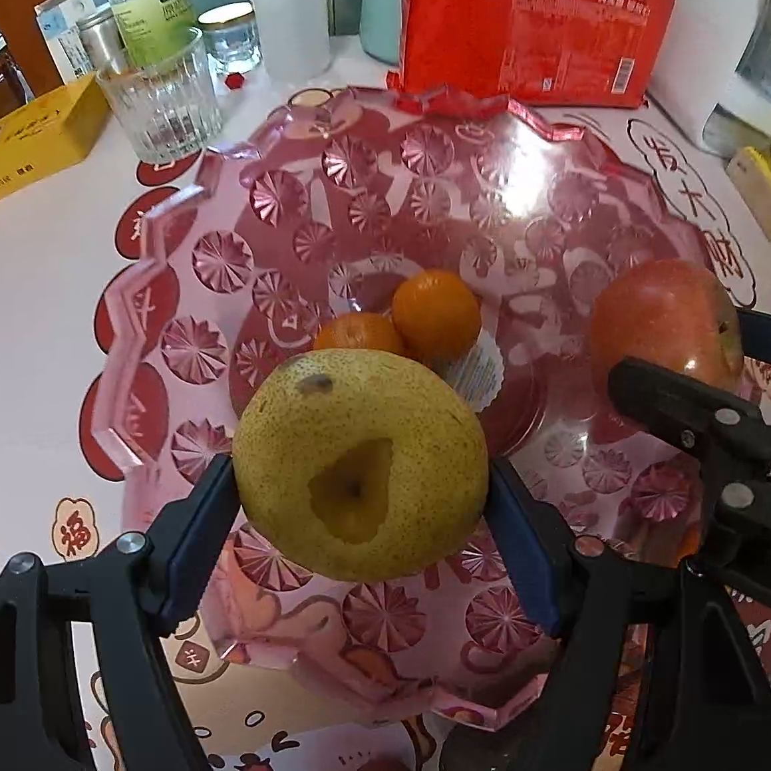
Set the gripper width for the pear at 358,465: how wide is it? Answer in centimetres. Digits only.

6.4

I want to know how far the pear at 358,465 is from the camera. Answer in centimetres. Digits only.

9.3

How far into the scene is the ribbed tumbler at 162,106, counting from the camera? Answer in centimetres. Digits only.

22.2

Not the pixel distance, the real one: how far is the ribbed tumbler at 162,106 from the pear at 358,465? Answer in centimetres. Digits only.

27.3

